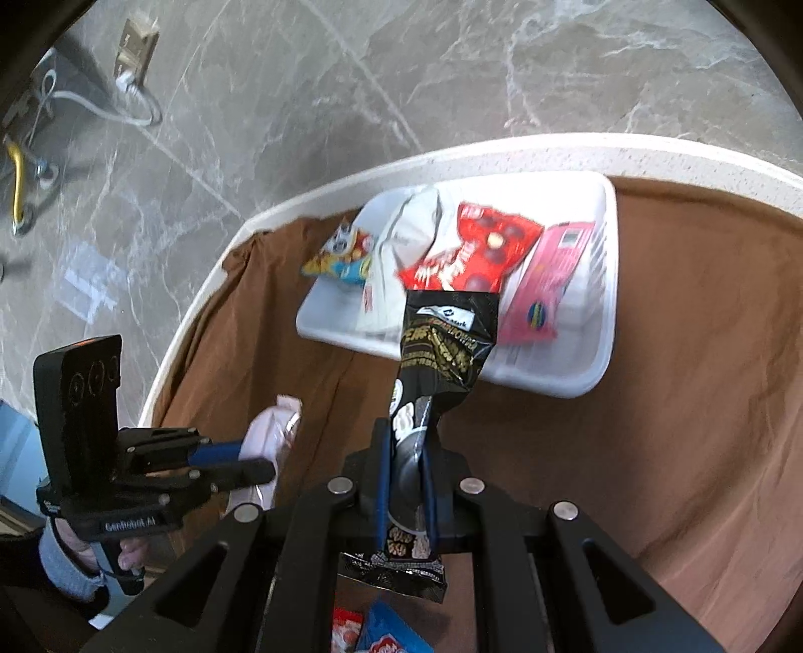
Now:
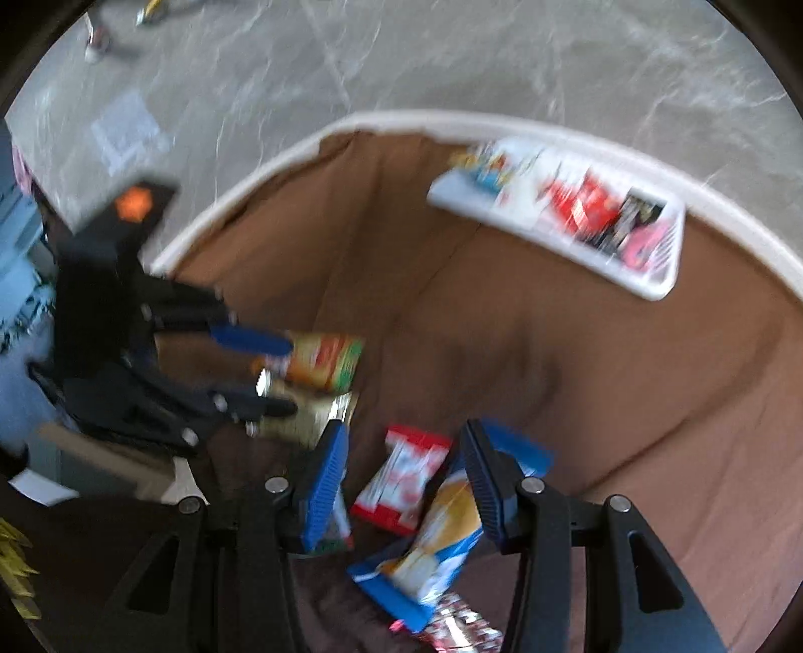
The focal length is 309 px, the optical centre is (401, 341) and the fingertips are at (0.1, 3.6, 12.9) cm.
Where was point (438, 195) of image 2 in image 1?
[307, 323]
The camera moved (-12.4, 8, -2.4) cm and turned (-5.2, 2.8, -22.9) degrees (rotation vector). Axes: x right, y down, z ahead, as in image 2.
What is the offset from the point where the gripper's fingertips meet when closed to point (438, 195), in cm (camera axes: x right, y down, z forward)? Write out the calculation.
Same point in image 1: (307, 323)
Lens distortion: small
With the camera's turn undone = (307, 323) rotated by (5.2, -2.8, 22.9) degrees = (310, 255)
Shift in x = 310 - 438 = -128 px
Pixels from centre = 310 - 401 = -91 px
Depth = (focal length · move right - pixels from centre · move ahead) / shift = (309 · (-12.4) - (-91) · (-2.4)) / (-128) = (-3831.6 - 218.4) / (-128) = -4050 / (-128) = 31.6 cm
Right of the camera ≈ 4.1 cm
Down from the camera ≈ -16.4 cm
From the fingertips = (right, down, depth) - fingertips = (4.1, -16.4, 31.6) - (0.1, 3.6, 12.9) = (4.0, -20.0, 18.7) cm
Would closing now pinch that exact spot? no
